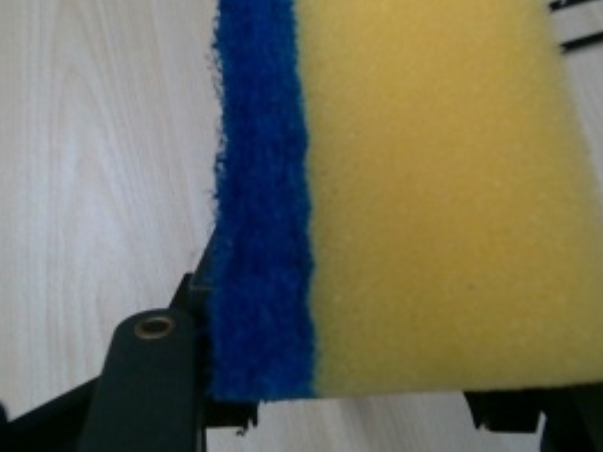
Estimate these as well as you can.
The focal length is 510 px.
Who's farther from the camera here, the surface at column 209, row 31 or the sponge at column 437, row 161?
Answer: The surface at column 209, row 31.
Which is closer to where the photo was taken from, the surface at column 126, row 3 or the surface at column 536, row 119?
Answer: The surface at column 536, row 119.
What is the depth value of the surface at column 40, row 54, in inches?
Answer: 8.5 inches.
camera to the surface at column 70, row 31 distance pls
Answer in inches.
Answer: 8.6 inches.
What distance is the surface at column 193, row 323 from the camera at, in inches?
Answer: 3.2 inches.
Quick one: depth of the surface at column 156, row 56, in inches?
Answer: 8.4 inches.
